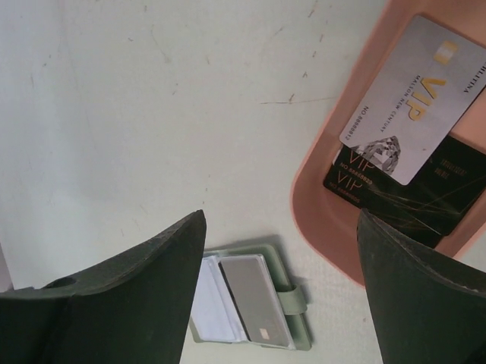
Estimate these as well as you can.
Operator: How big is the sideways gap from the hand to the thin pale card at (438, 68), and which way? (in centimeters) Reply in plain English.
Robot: The horizontal offset in the image from the tool tip to the thin pale card at (438, 68) is 8.9 cm right.
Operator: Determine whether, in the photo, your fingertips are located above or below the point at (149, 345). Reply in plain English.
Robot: The fingertips appear above the point at (149, 345) in the photo.
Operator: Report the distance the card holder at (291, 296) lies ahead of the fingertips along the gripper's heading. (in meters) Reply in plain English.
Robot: Moving straight along its axis, the tool tip reaches the level of the card holder at (291, 296) after 0.018 m.
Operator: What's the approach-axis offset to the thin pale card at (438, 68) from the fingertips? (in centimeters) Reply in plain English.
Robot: The approach depth from the fingertips to the thin pale card at (438, 68) is about 8.4 cm.
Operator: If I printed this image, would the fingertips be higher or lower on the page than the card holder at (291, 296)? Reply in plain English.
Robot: The fingertips are higher in the image.
